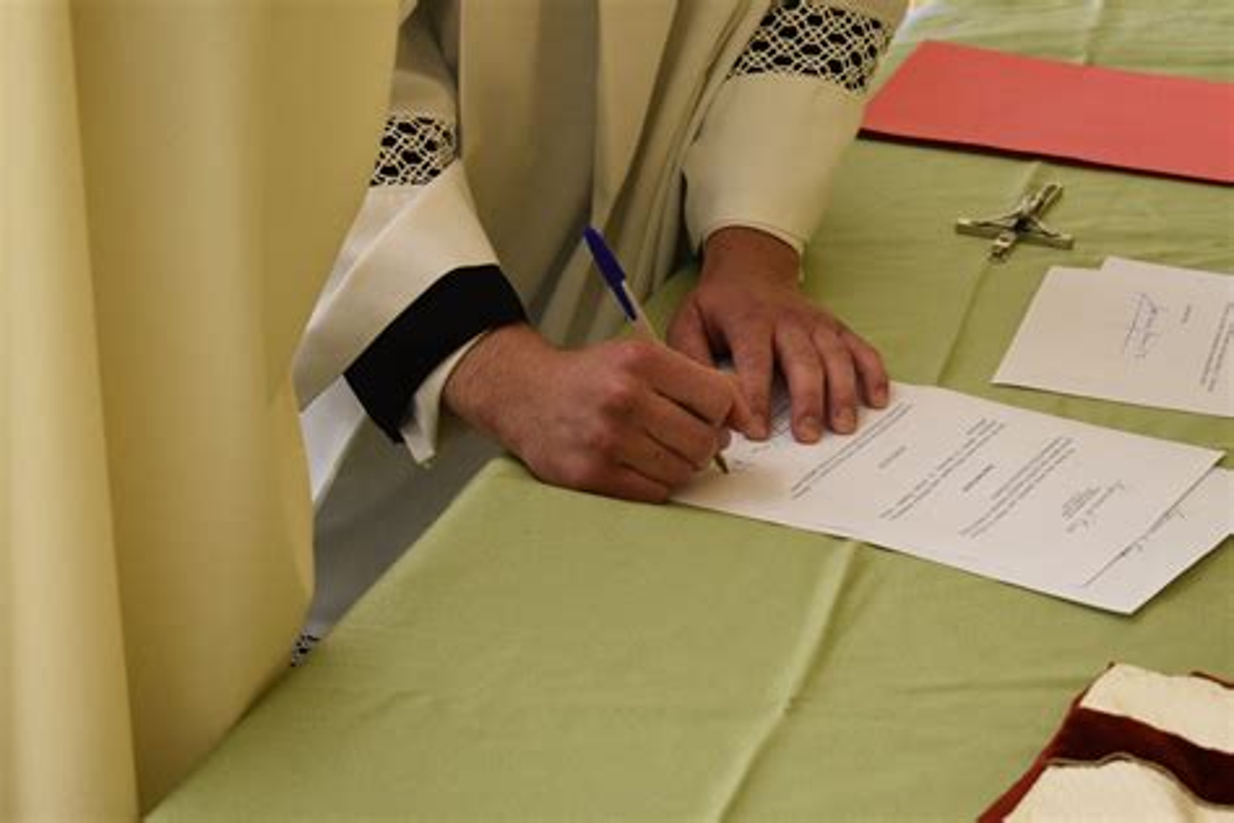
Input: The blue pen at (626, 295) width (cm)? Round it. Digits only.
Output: 1
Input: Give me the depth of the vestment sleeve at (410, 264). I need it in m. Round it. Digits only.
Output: 1.73
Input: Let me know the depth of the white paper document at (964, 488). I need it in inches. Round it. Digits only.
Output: 63
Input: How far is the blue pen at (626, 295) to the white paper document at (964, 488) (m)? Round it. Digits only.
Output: 0.23
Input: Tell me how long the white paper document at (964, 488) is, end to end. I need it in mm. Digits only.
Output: 256
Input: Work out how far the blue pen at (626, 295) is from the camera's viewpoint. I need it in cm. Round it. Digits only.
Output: 173
